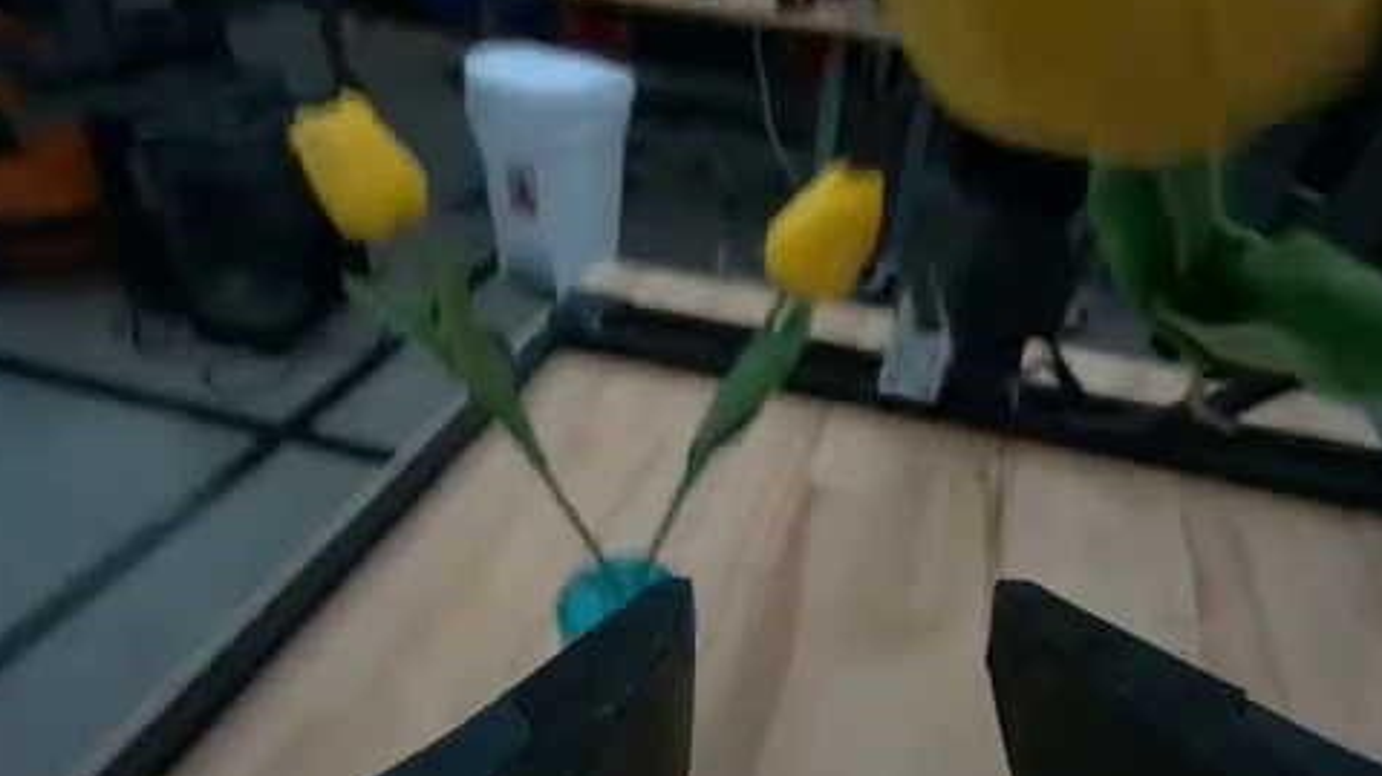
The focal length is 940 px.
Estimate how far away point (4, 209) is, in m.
2.327
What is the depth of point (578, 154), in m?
2.371
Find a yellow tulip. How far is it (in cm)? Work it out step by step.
Location: (826, 226)
Edge pixels: (804, 298), (843, 162)
Size in the image = √((843 - 804)² + (298 - 162)²) = 141 px
Real size ≈ 4.5 cm
Distance from the camera = focal length · real size / size in the image = 940 · 4.5 / 141 = 30.0 cm
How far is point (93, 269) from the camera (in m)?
2.551
